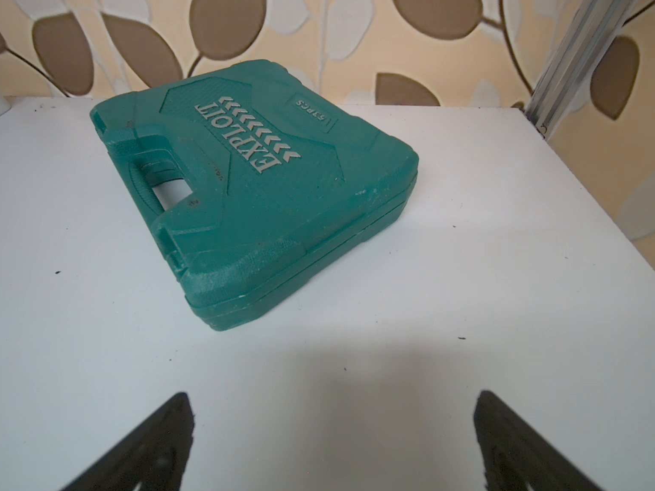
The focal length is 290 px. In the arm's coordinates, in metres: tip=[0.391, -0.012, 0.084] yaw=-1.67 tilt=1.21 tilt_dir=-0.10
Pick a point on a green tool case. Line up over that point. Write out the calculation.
Green tool case: pixel (260, 191)
Going straight down, the gripper lands at: (328, 454)
Gap right in the picture ≈ -0.049 m
Gap up in the picture ≈ 0.129 m
Picture right, in the arm's axes = (cos(yaw), sin(yaw)) = (cos(-1.67), sin(-1.67)) = (-0.099, -0.995)
Picture up, in the arm's axes = (-sin(yaw), cos(yaw)) = (0.995, -0.099)
Move = gap right · picture right + gap up · picture up = -0.049 · (-0.099, -0.995) + 0.129 · (0.995, -0.099) = (0.133, 0.036) m
Target = tip + move = (0.391, -0.012) + (0.133, 0.036) = (0.524, 0.024) m
Length of the move = √(0.133² + 0.036²) = 0.138 m
Lined up to begin with (within 0.02 m)? 0.138 ≥ 0.02, so no
